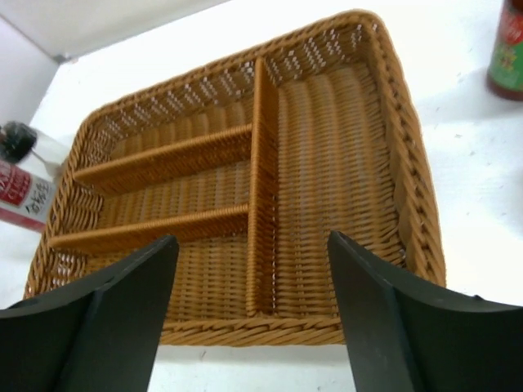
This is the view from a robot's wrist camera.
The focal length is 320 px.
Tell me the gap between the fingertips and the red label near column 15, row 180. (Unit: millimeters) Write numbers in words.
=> three hundred sixty-six millimetres
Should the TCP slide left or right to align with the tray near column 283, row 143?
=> right
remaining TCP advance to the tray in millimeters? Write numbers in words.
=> one hundred eighty-one millimetres
